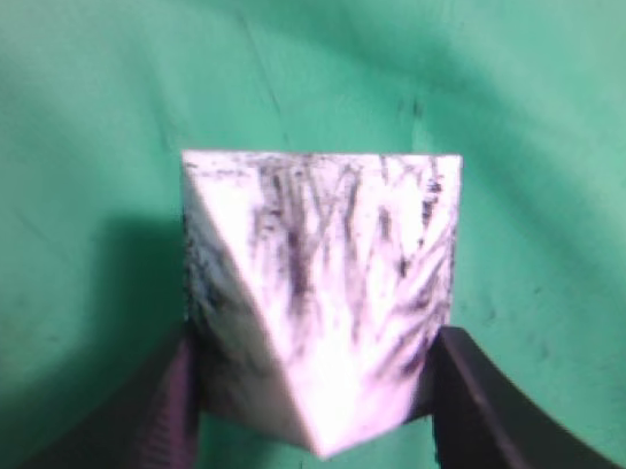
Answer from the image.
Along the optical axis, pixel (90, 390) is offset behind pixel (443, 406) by 9.3cm.
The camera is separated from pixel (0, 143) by 18.2cm.
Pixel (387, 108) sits 18.1cm from the camera.
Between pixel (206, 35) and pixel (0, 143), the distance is 7.4cm.
